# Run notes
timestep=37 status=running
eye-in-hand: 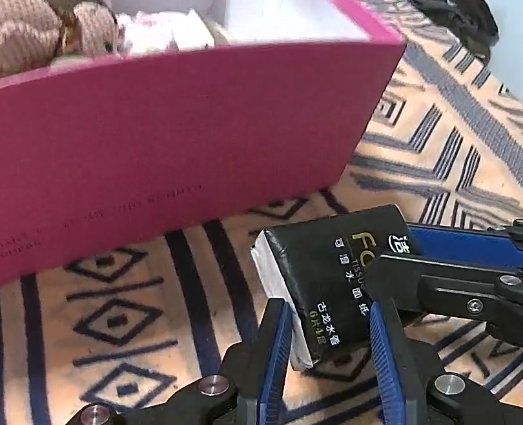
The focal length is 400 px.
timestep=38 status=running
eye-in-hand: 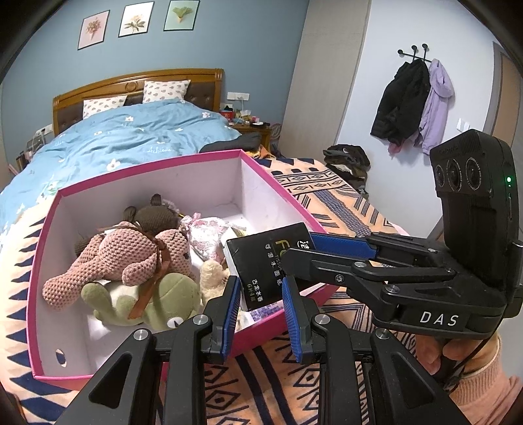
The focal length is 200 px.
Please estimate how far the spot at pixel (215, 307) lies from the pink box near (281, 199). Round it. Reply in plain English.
I'd say 7 inches.
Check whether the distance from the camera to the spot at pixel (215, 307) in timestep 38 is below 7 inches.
Yes.
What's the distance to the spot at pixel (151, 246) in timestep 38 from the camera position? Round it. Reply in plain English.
Estimated at 7 inches.
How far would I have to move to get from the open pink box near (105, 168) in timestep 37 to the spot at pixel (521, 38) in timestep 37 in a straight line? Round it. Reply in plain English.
Close to 65 inches.
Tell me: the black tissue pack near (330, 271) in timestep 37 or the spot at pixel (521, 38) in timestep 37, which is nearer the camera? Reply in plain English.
The closer one is the black tissue pack near (330, 271) in timestep 37.
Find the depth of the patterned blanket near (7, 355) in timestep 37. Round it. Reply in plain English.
Close to 6 inches.
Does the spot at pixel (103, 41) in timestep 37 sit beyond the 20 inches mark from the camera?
No.
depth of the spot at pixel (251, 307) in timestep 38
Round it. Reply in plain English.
Estimated at 5 inches.
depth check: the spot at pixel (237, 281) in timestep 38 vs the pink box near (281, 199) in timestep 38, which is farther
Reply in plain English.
The pink box near (281, 199) in timestep 38.
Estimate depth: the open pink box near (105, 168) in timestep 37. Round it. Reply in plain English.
Somewhere near 6 inches.
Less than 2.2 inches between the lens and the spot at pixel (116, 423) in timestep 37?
No.
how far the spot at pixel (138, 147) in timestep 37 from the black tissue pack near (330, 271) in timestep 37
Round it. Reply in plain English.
It's about 3 inches.
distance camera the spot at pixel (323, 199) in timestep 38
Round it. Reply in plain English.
The depth is 17 inches.
